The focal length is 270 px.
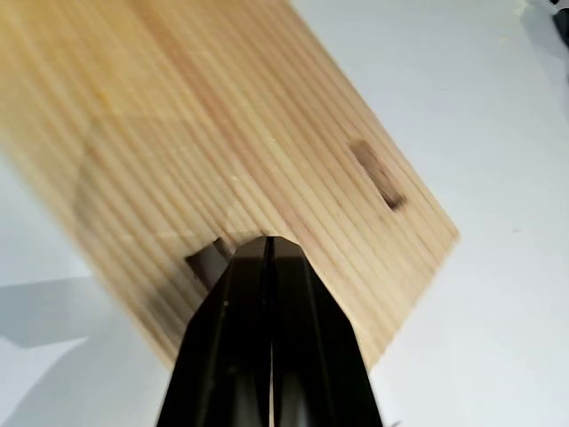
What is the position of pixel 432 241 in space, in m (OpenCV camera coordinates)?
(0.075, 0.006, 0.131)

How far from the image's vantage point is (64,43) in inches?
3.61

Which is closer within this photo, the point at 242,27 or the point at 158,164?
the point at 158,164

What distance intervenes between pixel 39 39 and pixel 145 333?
0.104 meters

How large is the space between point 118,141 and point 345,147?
0.295 ft

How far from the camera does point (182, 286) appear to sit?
0.090 metres

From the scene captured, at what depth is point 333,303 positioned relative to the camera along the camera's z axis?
0.222 ft

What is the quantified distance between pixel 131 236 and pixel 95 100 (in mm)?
48

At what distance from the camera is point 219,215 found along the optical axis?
97mm

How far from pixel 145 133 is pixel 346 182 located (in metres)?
0.080

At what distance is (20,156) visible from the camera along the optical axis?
83 millimetres

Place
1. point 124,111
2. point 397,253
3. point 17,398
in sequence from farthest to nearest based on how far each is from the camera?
1. point 397,253
2. point 124,111
3. point 17,398

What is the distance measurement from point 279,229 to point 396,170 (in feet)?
0.221

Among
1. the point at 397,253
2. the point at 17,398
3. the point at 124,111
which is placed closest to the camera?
the point at 17,398

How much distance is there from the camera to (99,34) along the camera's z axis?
97 mm

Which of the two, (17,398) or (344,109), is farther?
(344,109)

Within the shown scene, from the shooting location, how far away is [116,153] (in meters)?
0.090

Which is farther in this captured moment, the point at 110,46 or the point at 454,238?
the point at 454,238

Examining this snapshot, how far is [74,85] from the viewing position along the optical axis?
9.0 cm

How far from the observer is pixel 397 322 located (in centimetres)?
11.5

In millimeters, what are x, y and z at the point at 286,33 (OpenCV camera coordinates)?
(5, -94, 130)

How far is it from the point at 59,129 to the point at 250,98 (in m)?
0.068

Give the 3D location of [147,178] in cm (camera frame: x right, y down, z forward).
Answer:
(-4.4, -1.7, 9.2)
